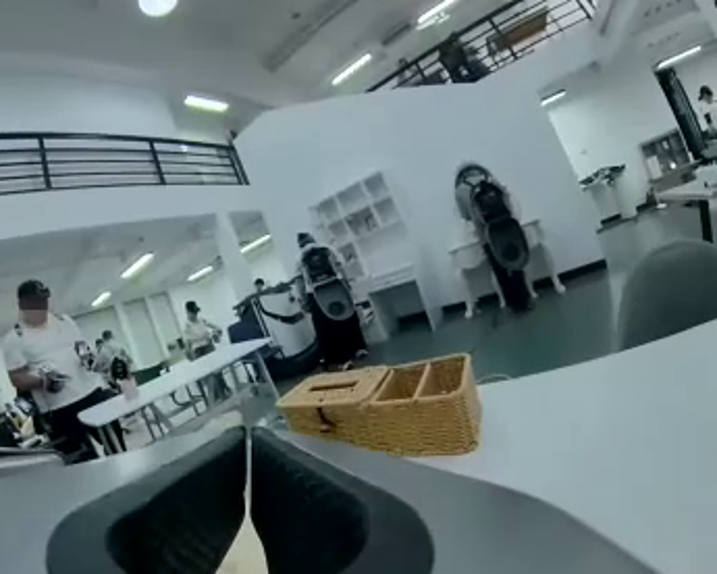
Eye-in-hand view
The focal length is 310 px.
point (289, 308) observed depth: 3.60 meters
point (393, 30) observed depth: 6.66 meters
point (285, 157) observed depth: 4.27 meters
point (306, 350) observed depth: 3.55 meters
point (391, 238) observed depth: 3.91 meters
point (235, 23) observed depth: 4.60 meters
